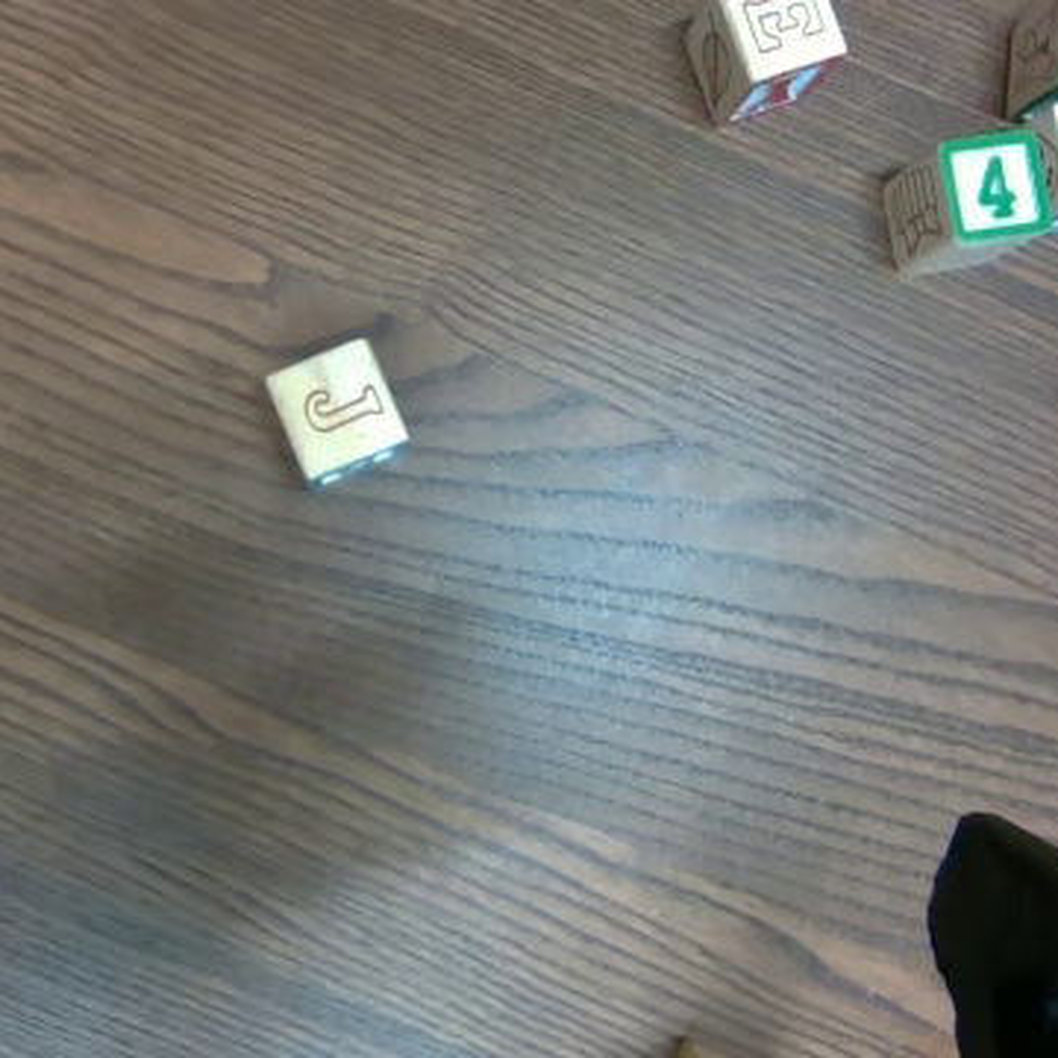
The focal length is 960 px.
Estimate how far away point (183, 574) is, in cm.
28.1
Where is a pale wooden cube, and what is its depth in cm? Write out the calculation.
Pixel: (333, 398)
Edges: (315, 355), (361, 470)
Apparent size = √((361 - 315)² + (470 - 355)²) = 124 px
Real size ≈ 3.3 cm
Depth = focal length × real size / apparent size = 960 × 3.3 / 124 = 25.5 cm
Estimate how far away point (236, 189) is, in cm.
28.7
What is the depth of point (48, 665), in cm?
27.8
